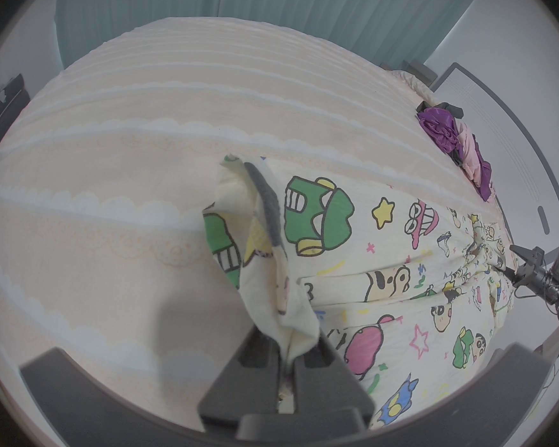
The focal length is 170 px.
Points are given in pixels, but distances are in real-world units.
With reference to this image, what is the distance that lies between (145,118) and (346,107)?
0.25m

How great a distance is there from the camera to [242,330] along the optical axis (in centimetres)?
7.2

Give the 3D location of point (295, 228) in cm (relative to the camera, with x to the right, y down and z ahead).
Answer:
(0.9, 0.3, 9.4)

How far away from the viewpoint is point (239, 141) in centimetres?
11.9

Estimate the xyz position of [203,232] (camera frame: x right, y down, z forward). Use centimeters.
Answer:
(-4.2, 0.5, 8.7)

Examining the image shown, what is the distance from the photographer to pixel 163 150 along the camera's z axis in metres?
0.10

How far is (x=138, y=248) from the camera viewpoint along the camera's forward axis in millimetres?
73

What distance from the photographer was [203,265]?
0.262ft

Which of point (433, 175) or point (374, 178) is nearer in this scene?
point (374, 178)

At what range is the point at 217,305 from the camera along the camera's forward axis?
0.244 feet

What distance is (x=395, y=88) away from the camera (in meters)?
0.47

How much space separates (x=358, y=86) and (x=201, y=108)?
35.7 cm

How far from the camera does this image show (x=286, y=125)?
0.14 metres

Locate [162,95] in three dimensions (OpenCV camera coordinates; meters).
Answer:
(-0.121, -0.130, 0.120)

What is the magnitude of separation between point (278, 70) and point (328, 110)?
0.12 meters

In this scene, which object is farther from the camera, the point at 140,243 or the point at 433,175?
the point at 433,175

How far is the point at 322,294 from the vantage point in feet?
0.29

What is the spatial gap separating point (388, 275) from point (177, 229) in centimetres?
13.2

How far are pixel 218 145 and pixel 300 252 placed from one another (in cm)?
9.6

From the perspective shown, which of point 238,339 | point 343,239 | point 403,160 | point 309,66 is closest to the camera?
point 238,339

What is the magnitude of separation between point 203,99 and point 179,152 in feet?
0.25

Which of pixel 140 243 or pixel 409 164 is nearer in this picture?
pixel 140 243

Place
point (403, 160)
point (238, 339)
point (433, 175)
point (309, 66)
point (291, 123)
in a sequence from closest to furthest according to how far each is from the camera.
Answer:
1. point (238, 339)
2. point (291, 123)
3. point (403, 160)
4. point (433, 175)
5. point (309, 66)
